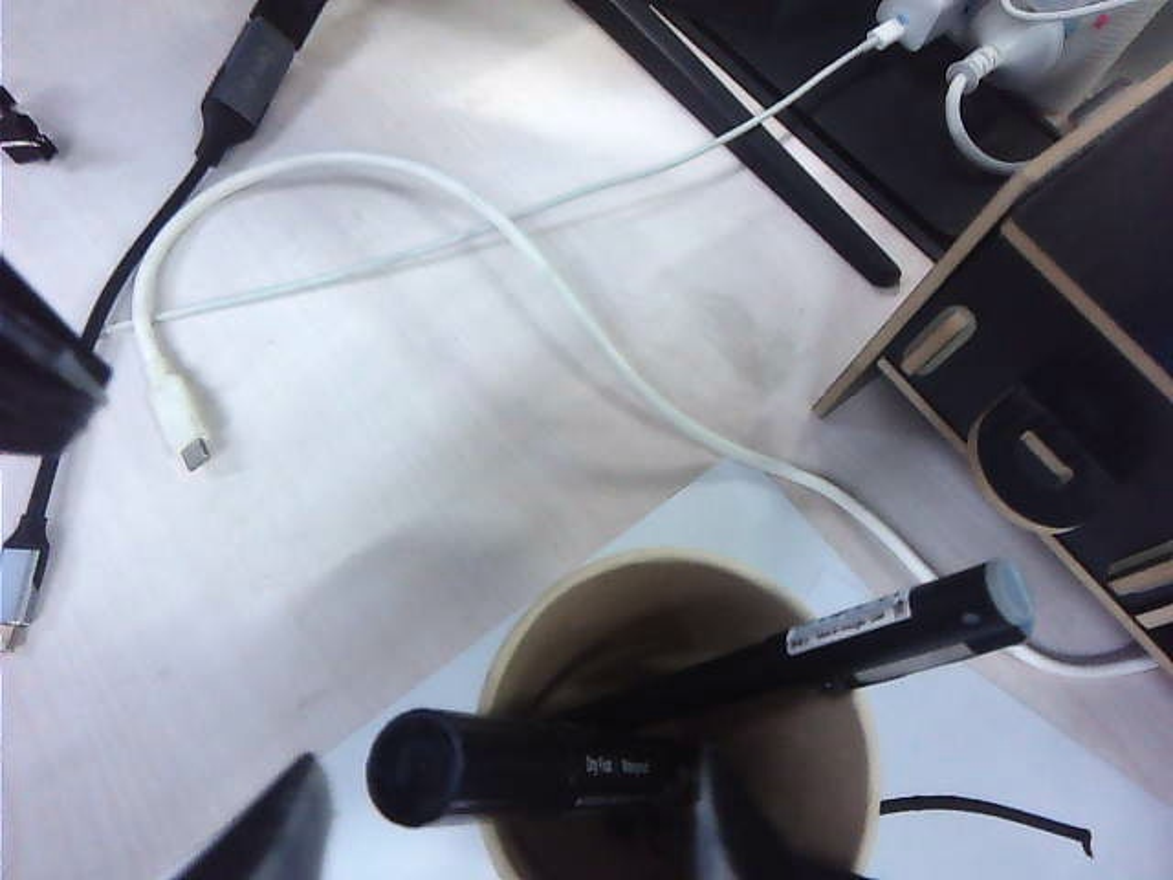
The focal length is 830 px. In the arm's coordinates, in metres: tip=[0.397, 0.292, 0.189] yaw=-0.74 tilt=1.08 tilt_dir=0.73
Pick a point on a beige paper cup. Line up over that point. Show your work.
Beige paper cup: at (633, 615)
Where the gripper would land: (501, 790)
Error right in the picture ≈ 0.030 m
Error up in the picture ≈ 0.045 m
Picture right, in the arm's axes = (cos(yaw), sin(yaw)) = (cos(-0.74), sin(-0.74)) = (0.738, -0.674)
Picture up, in the arm's axes = (-sin(yaw), cos(yaw)) = (0.674, 0.738)
Move = error right × picture right + error up × picture up = 0.030 × (0.738, -0.674) + 0.045 × (0.674, 0.738) = (0.052, 0.013) m
Target = tip + move = (0.397, 0.292) + (0.052, 0.013) = (0.449, 0.305) m
Distance to move = √(0.052² + 0.013²) = 0.054 m
Already lined up (within 0.02 m)? 0.054 ≥ 0.02, so no
